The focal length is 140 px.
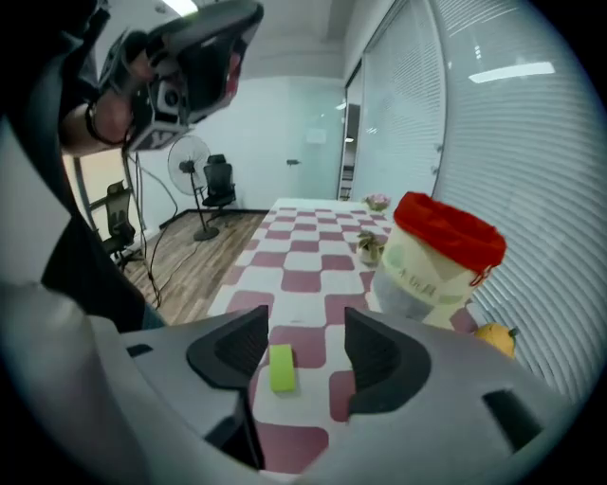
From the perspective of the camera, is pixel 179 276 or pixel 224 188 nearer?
pixel 179 276

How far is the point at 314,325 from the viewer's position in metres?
0.218

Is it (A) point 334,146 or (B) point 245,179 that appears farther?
(B) point 245,179

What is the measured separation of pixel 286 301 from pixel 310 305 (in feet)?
0.150

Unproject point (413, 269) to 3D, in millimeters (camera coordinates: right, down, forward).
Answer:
(151, 43, 165)

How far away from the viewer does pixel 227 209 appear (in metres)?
2.738

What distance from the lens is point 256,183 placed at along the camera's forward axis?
244.0 cm

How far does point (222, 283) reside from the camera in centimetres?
124.2

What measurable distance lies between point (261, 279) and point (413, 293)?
28.8 cm

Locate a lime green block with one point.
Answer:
(282, 368)

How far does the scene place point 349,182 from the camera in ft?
8.160

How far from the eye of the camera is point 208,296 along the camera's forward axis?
1.085 metres

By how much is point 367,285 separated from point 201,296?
1.393 m

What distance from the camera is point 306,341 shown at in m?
0.194

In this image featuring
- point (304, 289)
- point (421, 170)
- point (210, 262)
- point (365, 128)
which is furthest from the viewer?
point (210, 262)

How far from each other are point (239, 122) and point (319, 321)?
296.5 centimetres

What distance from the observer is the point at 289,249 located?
1.334 ft

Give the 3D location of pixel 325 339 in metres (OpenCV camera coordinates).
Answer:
(0.034, 0.161, 0.197)
